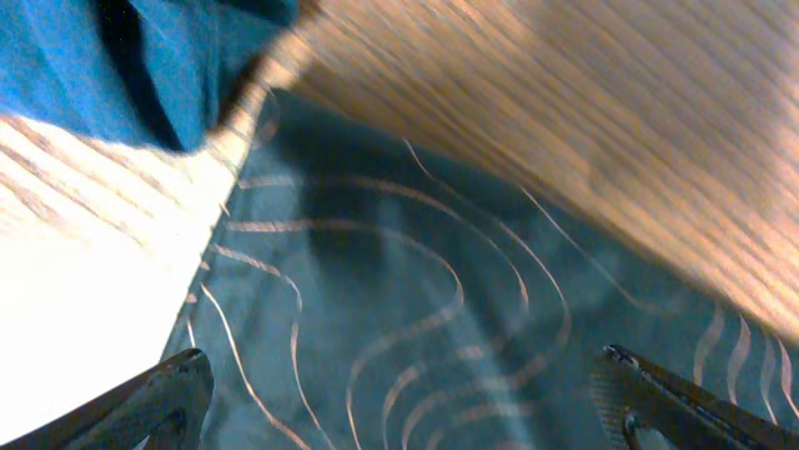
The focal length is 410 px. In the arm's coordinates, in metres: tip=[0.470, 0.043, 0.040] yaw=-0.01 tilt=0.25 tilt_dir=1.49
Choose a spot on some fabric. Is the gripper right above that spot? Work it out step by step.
Fabric: at (408, 305)
Where the gripper would land: (398, 294)
Gap right in the image ~ 0.004 m
Gap up in the image ~ -0.004 m
Image right, in the arm's axes = (cos(yaw), sin(yaw)) = (cos(-0.01), sin(-0.01)) = (1.000, -0.010)
Image up, in the arm's axes = (-sin(yaw), cos(yaw)) = (0.010, 1.000)
Move = gap right * image right + gap up * image up = 0.004 * (1.000, -0.010) + (-0.004) * (0.010, 1.000) = (0.004, -0.004) m
New position = tip + move = (0.470, 0.043) + (0.004, -0.004) = (0.474, 0.039) m
Distance to move = sqrt(0.004**2 + (-0.004)**2) = 0.006 m
Lined up (within 0.02 m)? 0.006 < 0.02, so yes
